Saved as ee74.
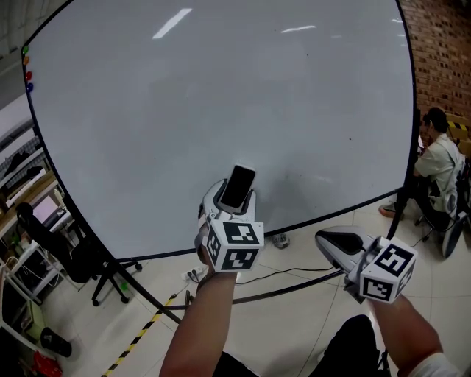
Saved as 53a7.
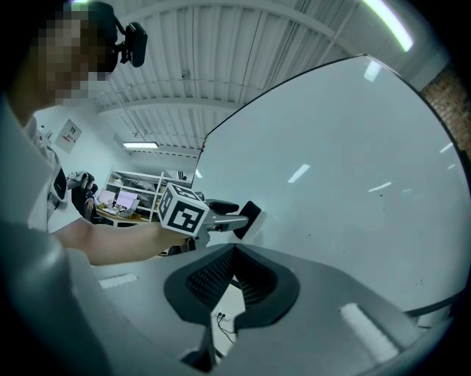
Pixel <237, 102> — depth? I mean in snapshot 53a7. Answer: About 1948 millimeters.
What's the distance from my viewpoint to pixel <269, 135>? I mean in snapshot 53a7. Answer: I'd say 421 millimeters.
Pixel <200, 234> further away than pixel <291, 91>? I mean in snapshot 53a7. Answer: no
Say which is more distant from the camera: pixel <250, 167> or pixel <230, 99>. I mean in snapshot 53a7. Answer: Pixel <230, 99> is farther.
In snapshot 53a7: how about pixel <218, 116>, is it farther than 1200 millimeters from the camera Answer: yes
